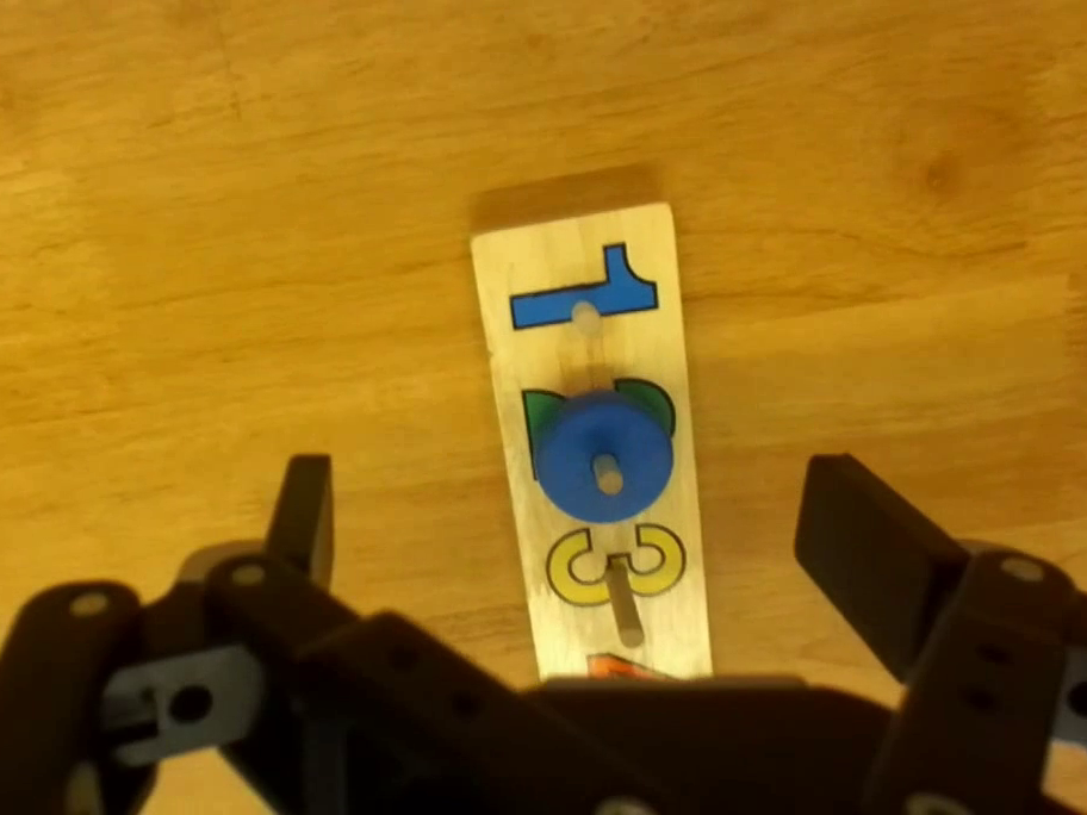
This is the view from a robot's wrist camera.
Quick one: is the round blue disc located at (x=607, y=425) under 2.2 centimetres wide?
no
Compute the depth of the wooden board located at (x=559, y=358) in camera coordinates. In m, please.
0.248 metres
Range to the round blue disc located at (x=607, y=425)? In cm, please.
24.3 centimetres
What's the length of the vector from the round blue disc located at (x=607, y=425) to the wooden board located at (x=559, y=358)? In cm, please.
2.3 centimetres
